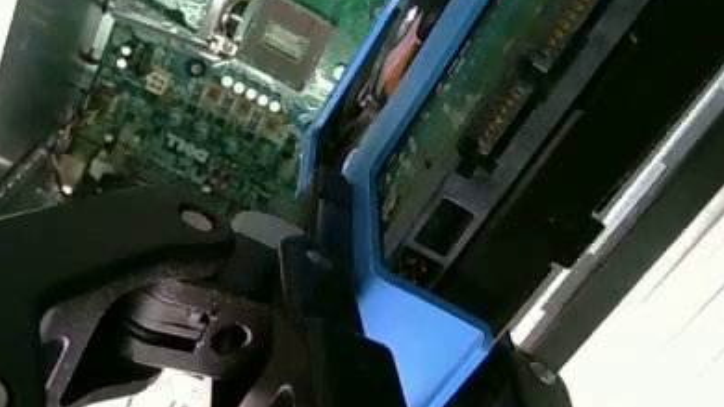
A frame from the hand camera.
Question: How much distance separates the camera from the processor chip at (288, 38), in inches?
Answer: About 15.7 in.

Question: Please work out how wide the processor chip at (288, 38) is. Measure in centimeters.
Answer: About 4.1 cm.

